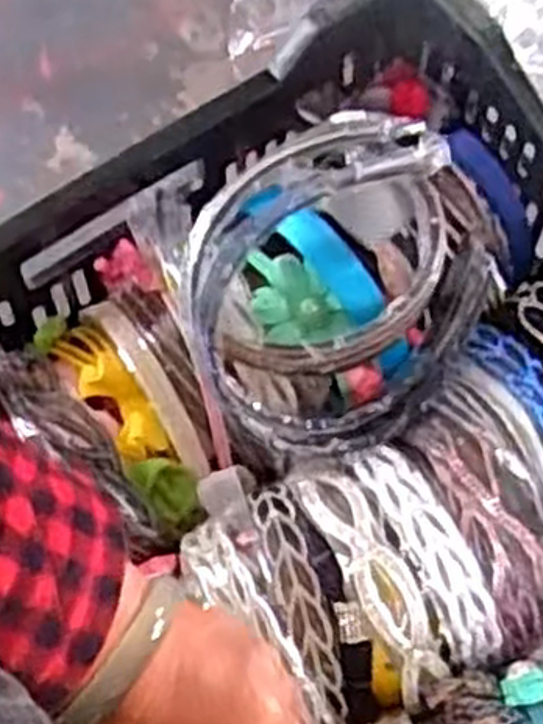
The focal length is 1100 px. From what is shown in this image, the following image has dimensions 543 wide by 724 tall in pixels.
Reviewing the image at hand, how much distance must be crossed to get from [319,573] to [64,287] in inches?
8.49

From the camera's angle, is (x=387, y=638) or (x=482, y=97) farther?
(x=482, y=97)

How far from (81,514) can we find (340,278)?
0.224m

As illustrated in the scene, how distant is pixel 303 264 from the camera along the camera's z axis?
1.842ft

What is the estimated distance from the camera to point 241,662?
16.21 inches

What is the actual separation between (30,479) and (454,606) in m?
0.221

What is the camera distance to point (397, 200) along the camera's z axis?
1.800 feet

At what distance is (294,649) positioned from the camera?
1.637 feet

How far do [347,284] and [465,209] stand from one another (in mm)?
95

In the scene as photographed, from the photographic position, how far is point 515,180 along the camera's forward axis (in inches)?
23.75

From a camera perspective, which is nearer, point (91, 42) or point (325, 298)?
point (325, 298)

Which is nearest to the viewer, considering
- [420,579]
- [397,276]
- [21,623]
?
[21,623]

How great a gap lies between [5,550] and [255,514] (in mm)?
205

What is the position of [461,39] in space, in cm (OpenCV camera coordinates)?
(9.5, -16.1, 58.2)

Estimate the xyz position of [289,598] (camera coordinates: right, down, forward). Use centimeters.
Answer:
(0.8, 11.0, 50.7)

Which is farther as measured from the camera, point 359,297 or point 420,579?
point 359,297

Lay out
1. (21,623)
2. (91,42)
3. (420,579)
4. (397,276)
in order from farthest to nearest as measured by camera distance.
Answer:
(91,42) > (397,276) > (420,579) > (21,623)

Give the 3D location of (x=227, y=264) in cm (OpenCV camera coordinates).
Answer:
(-2.0, -4.2, 49.1)

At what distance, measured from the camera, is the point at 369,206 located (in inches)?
21.76

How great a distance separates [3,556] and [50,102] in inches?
23.63

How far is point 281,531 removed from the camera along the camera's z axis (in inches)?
20.81

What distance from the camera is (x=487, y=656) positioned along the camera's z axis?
0.517 meters

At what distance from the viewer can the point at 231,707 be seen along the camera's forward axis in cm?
38.8
